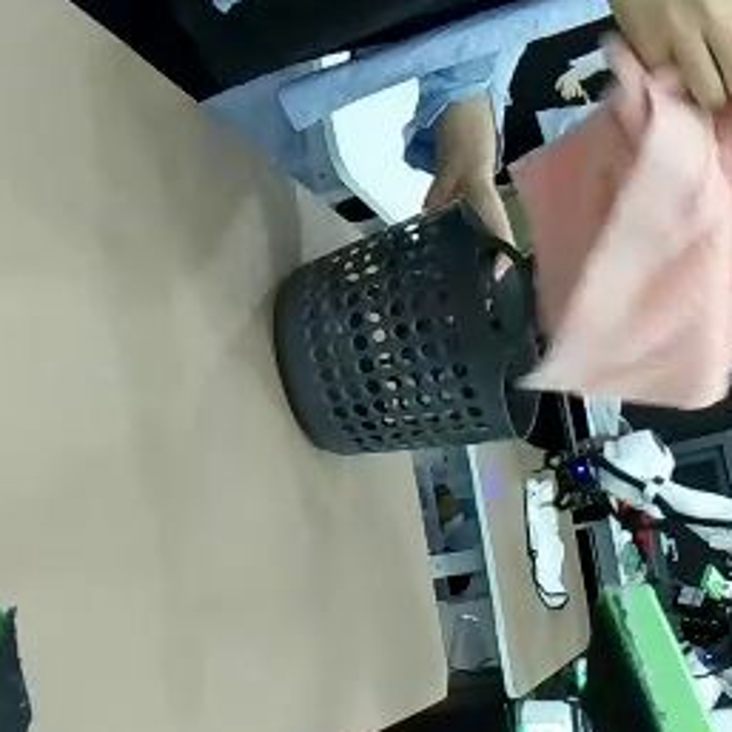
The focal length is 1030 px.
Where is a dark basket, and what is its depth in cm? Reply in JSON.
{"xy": [405, 343], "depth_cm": 89.8}
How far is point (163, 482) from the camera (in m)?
0.721
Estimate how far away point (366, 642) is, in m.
1.002
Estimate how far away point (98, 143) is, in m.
0.744
